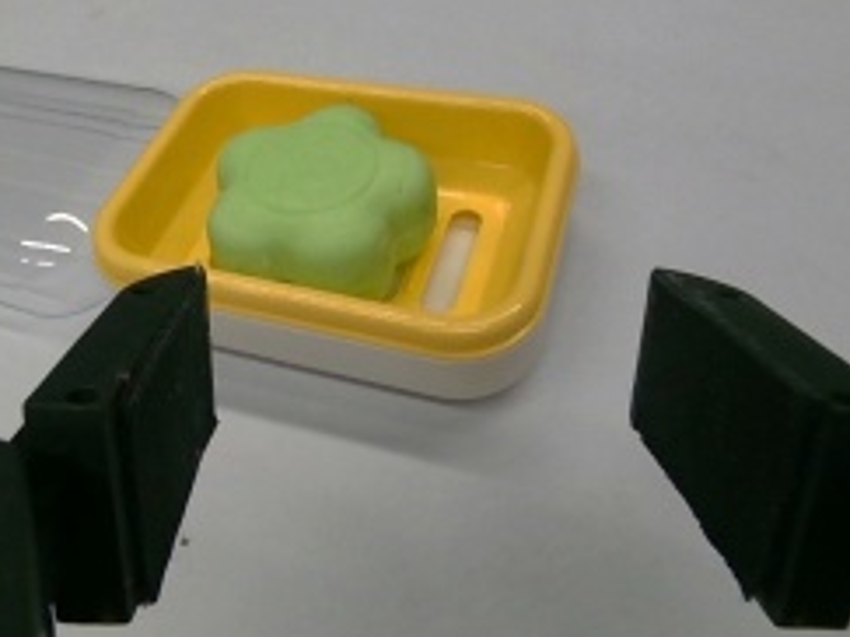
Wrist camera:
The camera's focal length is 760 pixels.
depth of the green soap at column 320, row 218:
20 centimeters
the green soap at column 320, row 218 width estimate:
6 centimeters
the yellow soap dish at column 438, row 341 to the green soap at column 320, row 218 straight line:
4 centimeters
